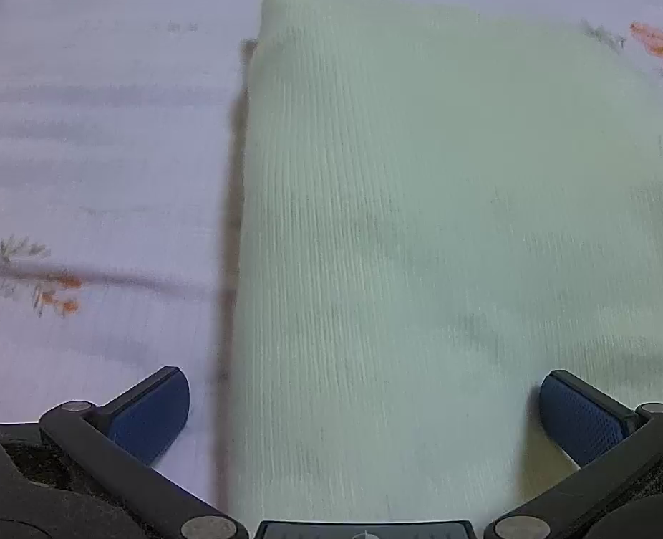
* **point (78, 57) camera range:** 23.4 cm
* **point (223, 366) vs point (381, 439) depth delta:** 2.7 cm
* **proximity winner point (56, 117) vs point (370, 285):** point (370, 285)
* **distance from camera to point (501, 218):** 16.6 cm
